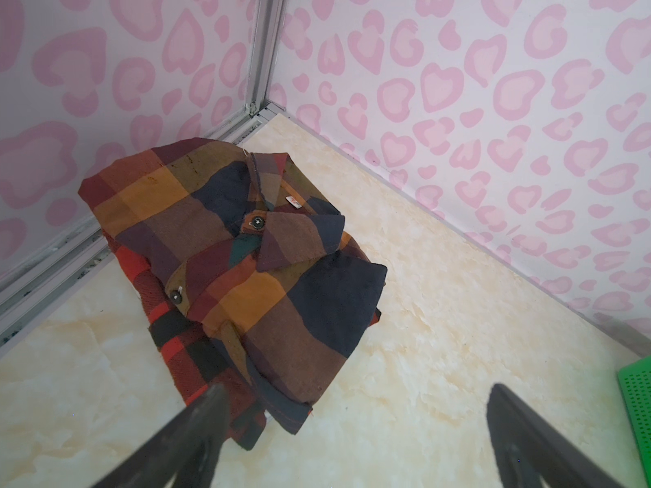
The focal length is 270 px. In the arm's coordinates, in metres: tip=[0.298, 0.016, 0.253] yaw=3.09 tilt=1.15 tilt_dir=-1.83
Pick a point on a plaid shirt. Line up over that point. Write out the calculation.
Plaid shirt: pixel (250, 253)
Going straight down, the gripper lands at: (249, 440)
Offset right in the image ≈ -0.041 m
Offset up in the image ≈ 0.134 m
Image right, in the arm's axes = (cos(yaw), sin(yaw)) = (cos(3.09), sin(3.09)) = (-0.999, 0.052)
Image up, in the arm's axes = (-sin(yaw), cos(yaw)) = (-0.052, -0.999)
Move = offset right * image right + offset up * image up = -0.041 * (-0.999, 0.052) + 0.134 * (-0.052, -0.999) = (0.034, -0.136) m
Target = tip + move = (0.298, 0.016) + (0.034, -0.136) = (0.332, -0.120) m
Length of the move = sqrt(0.034^2 + (-0.136)^2) = 0.140 m
Lined up before the move (within 0.02 m)? 0.140 >= 0.02, so no
